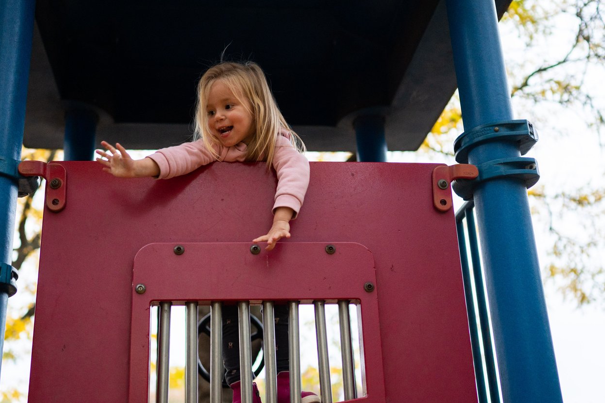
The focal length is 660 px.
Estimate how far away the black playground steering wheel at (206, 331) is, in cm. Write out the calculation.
Opposite edges: (209, 312), (209, 381)
Physical span ≈ 25.5 cm
Apparent span = 381 - 312 = 69 px
Depth = focal length * physical span / apparent span = 660 * 25.5 / 69 = 243.9 cm
